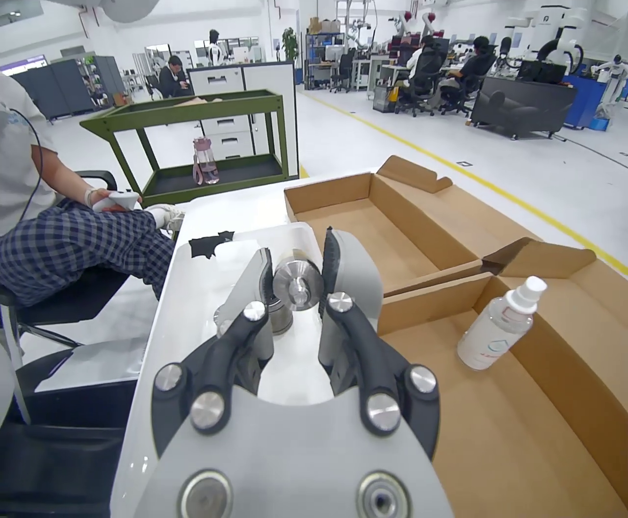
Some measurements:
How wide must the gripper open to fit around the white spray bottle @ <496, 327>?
Around 4.1 cm

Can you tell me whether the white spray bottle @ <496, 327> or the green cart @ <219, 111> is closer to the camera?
The white spray bottle

